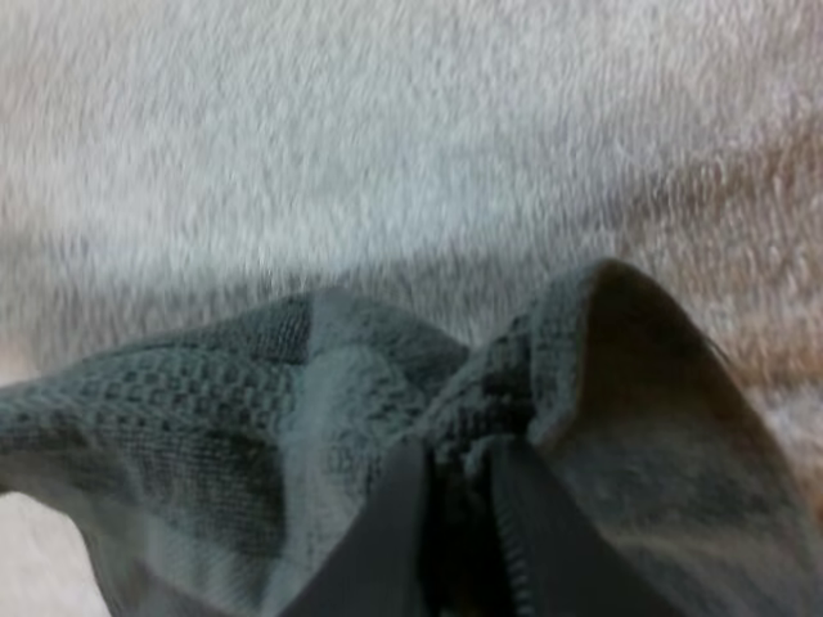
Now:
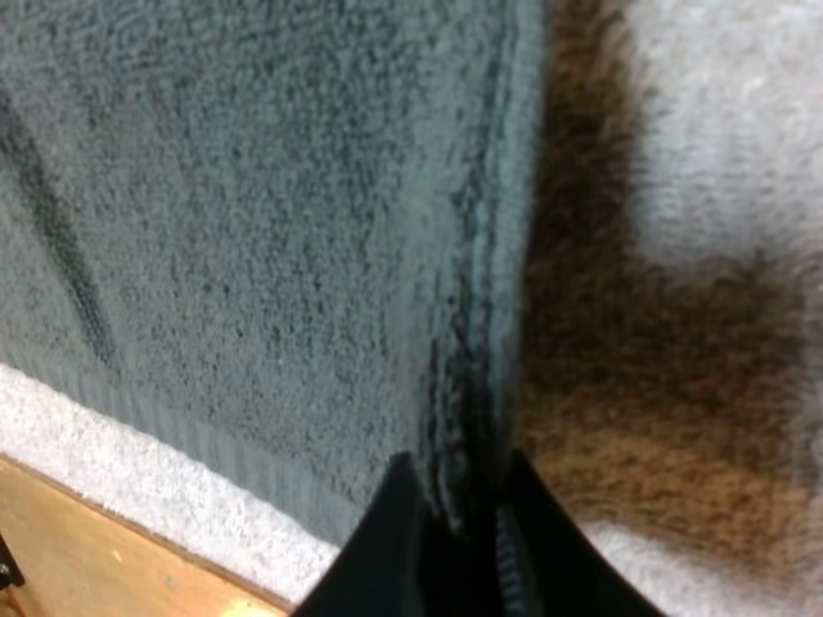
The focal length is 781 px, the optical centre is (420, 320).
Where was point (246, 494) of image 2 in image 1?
out of view
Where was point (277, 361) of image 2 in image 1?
out of view
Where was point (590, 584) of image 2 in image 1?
on the gripper
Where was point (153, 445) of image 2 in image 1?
out of view
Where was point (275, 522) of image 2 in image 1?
out of view
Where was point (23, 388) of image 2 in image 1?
out of view
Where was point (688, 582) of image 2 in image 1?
out of view
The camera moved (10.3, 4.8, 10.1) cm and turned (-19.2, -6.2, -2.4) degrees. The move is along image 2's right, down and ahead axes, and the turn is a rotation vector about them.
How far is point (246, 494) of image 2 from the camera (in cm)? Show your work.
Match in image 1: out of view, so can't triangulate
Estimated depth ≈ 19.6 cm
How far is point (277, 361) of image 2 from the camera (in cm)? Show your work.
Match in image 1: out of view, so can't triangulate
Estimated depth ≈ 15.9 cm
